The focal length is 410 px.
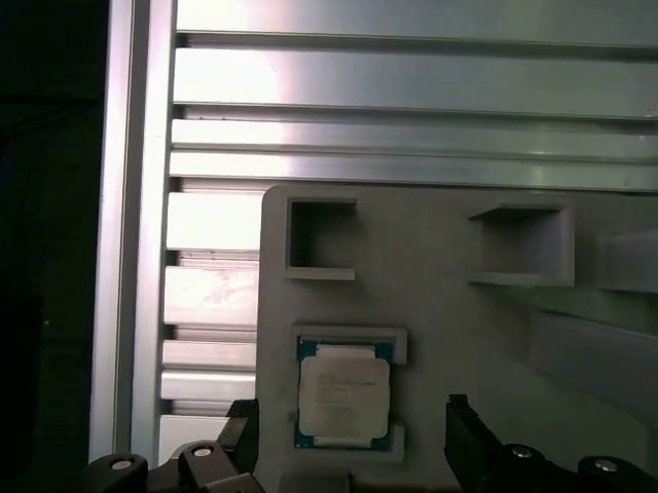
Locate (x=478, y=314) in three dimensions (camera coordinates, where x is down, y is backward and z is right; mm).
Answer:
(33, -212, 79)

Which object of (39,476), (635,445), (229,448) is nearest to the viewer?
(229,448)

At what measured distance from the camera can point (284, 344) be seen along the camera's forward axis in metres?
0.212

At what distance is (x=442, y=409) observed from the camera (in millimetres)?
211

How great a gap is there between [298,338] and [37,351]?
3.750ft

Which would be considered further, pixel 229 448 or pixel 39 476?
pixel 39 476

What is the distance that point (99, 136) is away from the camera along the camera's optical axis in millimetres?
1061

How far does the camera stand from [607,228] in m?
0.214

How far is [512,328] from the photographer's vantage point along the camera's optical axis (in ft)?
0.696

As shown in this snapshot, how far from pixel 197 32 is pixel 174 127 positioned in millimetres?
55

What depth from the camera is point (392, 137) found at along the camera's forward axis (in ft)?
0.732

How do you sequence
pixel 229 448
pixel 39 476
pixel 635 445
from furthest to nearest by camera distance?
pixel 39 476
pixel 635 445
pixel 229 448

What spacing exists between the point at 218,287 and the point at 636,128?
0.805 feet

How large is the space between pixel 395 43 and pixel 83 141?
109.1 cm

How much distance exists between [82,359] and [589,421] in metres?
1.154

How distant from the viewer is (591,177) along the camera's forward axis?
22.1 cm

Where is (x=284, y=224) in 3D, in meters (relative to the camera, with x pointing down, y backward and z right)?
(-0.011, -0.175, -0.018)

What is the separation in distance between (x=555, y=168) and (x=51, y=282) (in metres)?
1.194

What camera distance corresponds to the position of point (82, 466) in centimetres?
103.8

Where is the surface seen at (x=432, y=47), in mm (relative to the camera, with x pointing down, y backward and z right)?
(-113, -225, 58)

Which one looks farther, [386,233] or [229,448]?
[386,233]

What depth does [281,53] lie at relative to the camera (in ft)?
0.735
